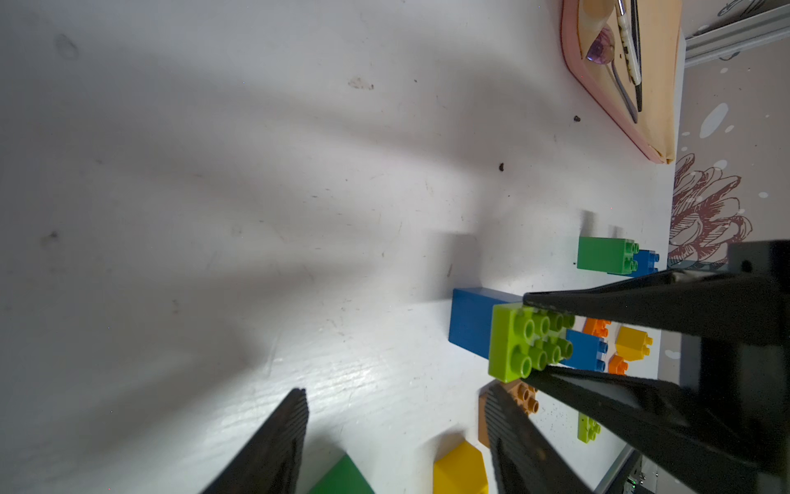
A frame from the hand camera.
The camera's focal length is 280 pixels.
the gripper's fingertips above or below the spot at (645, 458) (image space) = Above.
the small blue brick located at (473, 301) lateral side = Right.
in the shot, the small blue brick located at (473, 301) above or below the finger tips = Above.
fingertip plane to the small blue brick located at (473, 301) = 7 cm.
